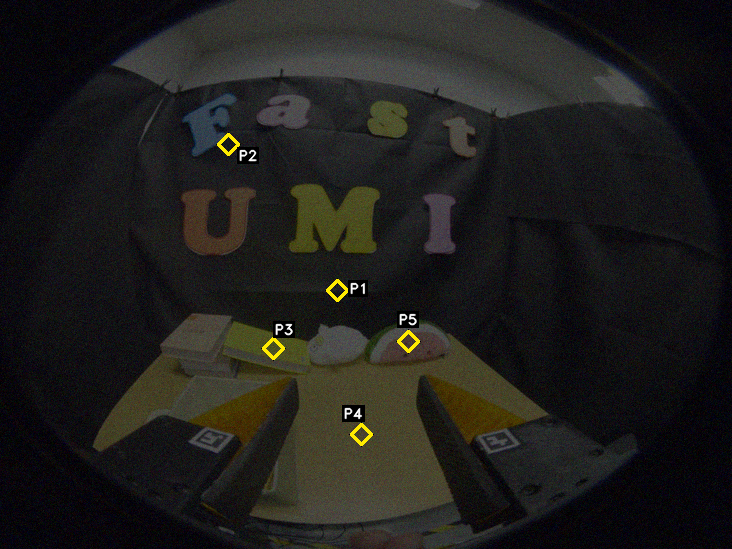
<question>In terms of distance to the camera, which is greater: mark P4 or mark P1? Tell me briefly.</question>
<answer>Mark P1, it's more distant.</answer>
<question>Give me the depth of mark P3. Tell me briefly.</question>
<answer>Maybe 67.0 centimetres.</answer>
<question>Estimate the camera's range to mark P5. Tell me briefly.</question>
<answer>It's 77.7 centimetres away.</answer>
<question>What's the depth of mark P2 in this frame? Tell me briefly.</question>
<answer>Roughly 77.8 centimetres from the viewpoint.</answer>
